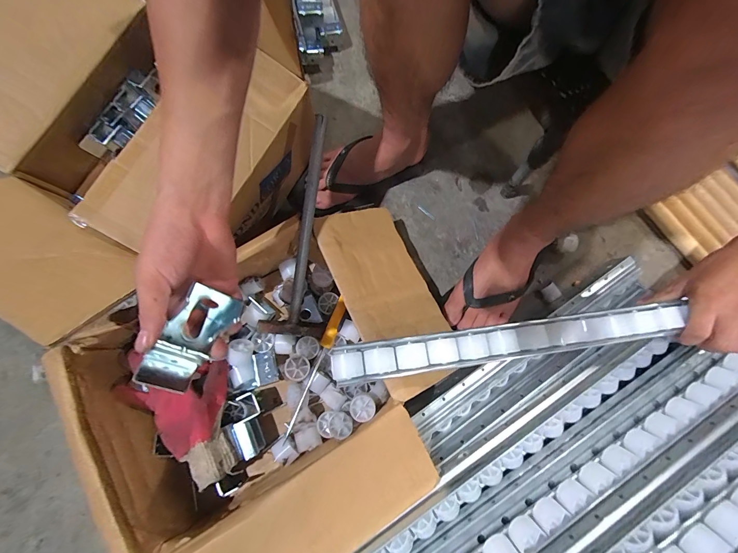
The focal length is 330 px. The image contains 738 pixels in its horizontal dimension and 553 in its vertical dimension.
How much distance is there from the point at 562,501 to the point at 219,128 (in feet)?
1.754

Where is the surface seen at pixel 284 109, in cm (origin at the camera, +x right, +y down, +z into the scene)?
(-11.4, -22.6, 44.1)

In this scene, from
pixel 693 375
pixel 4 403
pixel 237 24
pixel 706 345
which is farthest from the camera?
pixel 4 403

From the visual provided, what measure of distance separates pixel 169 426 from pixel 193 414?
0.116 feet

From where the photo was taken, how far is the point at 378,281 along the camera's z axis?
456mm

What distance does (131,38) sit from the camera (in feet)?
1.567

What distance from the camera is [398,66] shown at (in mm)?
327

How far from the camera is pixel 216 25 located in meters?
0.253

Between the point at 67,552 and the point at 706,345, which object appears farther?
the point at 67,552

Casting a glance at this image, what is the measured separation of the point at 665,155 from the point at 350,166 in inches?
16.75

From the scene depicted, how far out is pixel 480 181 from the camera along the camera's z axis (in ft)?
1.997

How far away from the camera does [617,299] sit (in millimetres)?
526

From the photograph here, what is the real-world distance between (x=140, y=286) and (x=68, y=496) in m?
0.451

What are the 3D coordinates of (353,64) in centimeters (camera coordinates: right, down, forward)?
(-3.3, -43.7, 67.3)

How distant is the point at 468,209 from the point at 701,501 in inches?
18.31

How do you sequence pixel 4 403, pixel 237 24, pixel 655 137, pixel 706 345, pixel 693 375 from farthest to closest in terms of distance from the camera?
pixel 4 403, pixel 693 375, pixel 706 345, pixel 237 24, pixel 655 137

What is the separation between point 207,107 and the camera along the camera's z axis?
0.269 m

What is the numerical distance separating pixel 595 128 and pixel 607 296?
0.353 metres

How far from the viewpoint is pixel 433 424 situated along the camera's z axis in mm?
458

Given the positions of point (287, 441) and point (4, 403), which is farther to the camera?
point (4, 403)

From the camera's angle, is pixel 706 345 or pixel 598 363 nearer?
pixel 706 345

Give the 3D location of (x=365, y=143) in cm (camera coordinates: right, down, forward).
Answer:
(-0.6, -23.0, 56.4)

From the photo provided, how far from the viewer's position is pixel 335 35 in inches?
25.80
